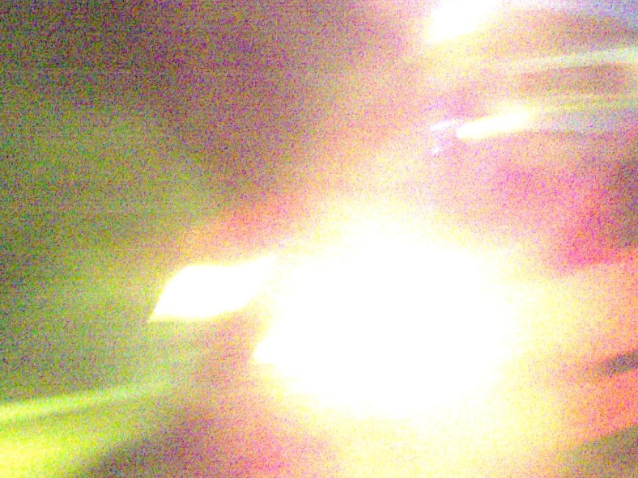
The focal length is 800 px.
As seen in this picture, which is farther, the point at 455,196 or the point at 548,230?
the point at 455,196

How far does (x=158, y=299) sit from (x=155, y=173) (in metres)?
6.49

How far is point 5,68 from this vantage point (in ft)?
54.2

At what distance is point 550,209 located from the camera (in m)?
4.20

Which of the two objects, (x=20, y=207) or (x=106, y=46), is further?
(x=106, y=46)

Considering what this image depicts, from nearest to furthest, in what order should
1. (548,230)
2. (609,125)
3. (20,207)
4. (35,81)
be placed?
(548,230) < (609,125) < (20,207) < (35,81)

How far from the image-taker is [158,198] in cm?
1505

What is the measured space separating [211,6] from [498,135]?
18.9 meters

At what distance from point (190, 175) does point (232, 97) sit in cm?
376

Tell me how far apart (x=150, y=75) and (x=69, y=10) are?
2.71m

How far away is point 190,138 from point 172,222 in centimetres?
284

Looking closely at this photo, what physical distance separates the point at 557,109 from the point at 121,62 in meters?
14.1

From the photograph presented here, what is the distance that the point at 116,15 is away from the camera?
2026 cm

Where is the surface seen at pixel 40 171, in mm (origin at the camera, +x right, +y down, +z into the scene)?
(-4624, -1136, 14235)

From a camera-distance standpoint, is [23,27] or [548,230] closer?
[548,230]

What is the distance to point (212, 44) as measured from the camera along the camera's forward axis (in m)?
20.4

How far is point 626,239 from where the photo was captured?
12.7 feet

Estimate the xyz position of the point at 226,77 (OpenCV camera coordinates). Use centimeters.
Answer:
(-216, -372, 1934)

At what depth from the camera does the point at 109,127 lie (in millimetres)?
15867

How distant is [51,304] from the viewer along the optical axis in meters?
9.89

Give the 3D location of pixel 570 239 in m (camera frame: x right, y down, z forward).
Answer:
(1.20, 0.00, 3.71)

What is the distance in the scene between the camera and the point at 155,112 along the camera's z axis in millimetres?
17325

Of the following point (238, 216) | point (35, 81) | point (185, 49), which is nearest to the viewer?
point (238, 216)
